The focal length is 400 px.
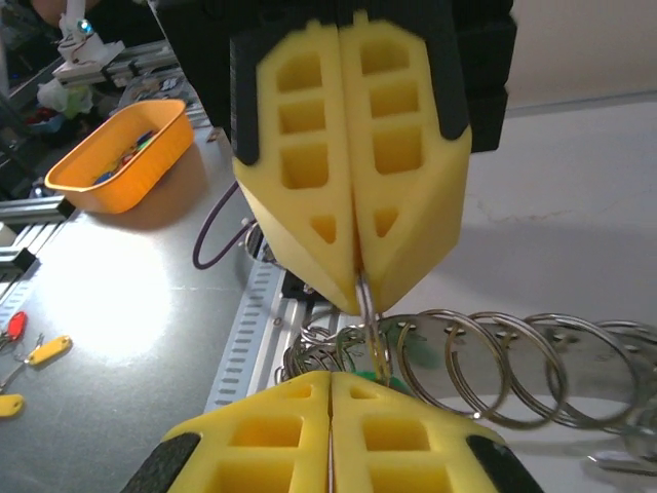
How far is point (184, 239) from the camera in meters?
0.560

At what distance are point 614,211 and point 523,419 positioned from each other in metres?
0.256

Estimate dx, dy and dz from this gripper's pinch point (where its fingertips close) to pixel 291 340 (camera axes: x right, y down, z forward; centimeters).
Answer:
(-3.7, 6.2, 31.7)

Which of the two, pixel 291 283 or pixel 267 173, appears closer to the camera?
pixel 267 173

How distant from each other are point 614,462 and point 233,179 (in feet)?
1.822

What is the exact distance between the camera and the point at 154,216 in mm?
615

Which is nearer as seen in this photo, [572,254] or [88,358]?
[572,254]

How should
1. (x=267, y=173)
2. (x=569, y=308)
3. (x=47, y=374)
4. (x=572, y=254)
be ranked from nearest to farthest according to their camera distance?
(x=267, y=173)
(x=569, y=308)
(x=572, y=254)
(x=47, y=374)

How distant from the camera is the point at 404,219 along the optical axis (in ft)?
0.254

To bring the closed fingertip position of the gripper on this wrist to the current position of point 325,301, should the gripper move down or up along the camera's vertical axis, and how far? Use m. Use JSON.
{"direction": "down", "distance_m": 0.025}

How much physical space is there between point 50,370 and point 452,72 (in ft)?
1.770

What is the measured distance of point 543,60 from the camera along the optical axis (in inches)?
23.75

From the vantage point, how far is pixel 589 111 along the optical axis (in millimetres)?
540

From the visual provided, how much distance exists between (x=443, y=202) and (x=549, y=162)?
491mm

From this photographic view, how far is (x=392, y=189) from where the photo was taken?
0.259 feet

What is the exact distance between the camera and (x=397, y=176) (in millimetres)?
80

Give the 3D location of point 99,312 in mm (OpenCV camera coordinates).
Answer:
(-286, 83, 504)

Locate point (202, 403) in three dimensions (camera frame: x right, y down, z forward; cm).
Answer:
(-12.0, 15.1, 38.8)

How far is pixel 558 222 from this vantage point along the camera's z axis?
431mm

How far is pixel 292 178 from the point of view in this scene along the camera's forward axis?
8.9 centimetres

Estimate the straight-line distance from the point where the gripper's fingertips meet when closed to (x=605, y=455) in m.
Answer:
0.299

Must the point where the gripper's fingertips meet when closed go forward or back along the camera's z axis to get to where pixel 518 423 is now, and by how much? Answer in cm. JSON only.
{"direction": "forward", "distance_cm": 19.9}

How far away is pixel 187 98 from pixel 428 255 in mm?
885

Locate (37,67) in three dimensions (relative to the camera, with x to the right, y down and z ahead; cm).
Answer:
(-235.7, -146.1, 325.7)

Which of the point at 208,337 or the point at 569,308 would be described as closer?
the point at 569,308

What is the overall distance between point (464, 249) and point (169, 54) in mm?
957

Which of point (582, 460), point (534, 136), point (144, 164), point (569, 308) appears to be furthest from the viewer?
point (144, 164)
